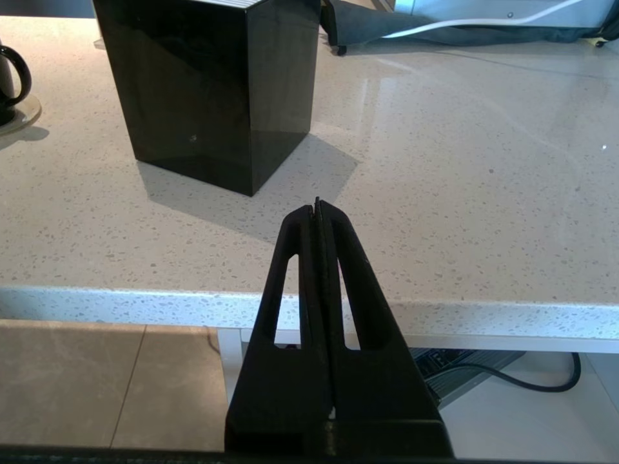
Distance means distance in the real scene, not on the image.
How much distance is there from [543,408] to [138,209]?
119.7 centimetres

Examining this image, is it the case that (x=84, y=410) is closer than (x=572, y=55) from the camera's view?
No

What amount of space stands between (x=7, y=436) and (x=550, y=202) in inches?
46.95

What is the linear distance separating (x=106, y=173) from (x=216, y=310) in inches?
6.90

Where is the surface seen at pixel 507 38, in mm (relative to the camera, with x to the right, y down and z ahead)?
(311, -304, 670)

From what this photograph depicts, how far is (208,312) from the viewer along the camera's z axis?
0.28 m

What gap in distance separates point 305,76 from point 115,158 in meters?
0.19

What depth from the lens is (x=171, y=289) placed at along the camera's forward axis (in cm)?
26.8

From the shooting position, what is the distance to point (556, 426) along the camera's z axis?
109.1 cm

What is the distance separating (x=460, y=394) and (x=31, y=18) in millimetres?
1255

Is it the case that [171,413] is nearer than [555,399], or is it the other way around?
[171,413]

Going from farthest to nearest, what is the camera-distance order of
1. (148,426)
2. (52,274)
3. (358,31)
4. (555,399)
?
(555,399) > (148,426) > (358,31) > (52,274)

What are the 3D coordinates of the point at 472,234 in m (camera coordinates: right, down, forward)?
(0.126, 0.002, 0.327)

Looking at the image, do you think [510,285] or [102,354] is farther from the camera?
[102,354]

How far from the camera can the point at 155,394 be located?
39.96 inches

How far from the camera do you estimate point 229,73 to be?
270mm

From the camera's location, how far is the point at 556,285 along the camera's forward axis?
0.29 meters

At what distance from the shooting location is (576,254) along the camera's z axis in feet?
1.05

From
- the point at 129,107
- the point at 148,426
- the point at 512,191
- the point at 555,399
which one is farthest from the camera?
the point at 555,399

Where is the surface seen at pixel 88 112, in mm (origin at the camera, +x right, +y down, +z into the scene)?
(-241, -131, 436)

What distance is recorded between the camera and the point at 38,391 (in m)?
0.99

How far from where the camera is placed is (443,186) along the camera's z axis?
1.215 ft

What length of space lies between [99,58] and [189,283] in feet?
1.42
